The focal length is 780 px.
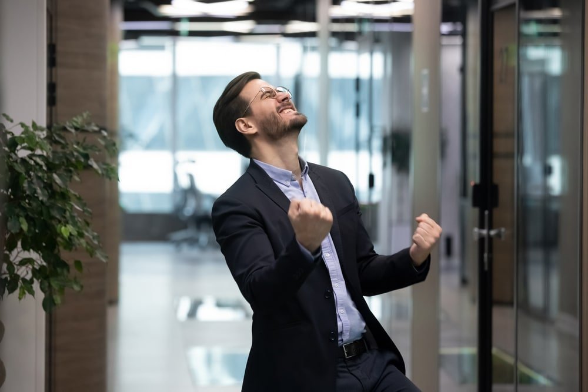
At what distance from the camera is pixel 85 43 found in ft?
12.6

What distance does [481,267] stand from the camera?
3.69 meters

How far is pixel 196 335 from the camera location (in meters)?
6.21

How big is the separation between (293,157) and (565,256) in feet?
6.57

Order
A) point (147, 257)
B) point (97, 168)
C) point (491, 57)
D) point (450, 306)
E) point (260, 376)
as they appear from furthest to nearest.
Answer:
point (147, 257)
point (450, 306)
point (491, 57)
point (97, 168)
point (260, 376)

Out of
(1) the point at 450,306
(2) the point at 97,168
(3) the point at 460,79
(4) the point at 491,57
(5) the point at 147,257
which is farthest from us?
(5) the point at 147,257

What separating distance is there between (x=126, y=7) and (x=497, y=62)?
31.3ft

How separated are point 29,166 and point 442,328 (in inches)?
173

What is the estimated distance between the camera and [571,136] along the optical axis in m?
3.57

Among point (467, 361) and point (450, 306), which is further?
point (450, 306)

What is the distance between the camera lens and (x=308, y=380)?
6.61 feet

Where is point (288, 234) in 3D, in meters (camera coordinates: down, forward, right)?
(0.10, 2.11, -0.02)

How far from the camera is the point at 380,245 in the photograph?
546 cm

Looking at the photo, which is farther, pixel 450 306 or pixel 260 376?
pixel 450 306

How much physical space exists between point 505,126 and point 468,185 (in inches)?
197

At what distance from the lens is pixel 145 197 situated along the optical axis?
532 inches

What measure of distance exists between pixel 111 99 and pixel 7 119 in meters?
4.97

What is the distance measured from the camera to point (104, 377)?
399 centimetres

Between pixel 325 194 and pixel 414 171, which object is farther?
pixel 414 171

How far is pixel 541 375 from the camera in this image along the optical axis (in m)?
3.77

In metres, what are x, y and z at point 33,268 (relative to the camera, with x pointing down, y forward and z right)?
(0.28, 2.95, -0.99)

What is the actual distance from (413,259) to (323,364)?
378mm

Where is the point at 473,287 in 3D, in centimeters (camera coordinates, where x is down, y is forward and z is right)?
(97, 831, 191)
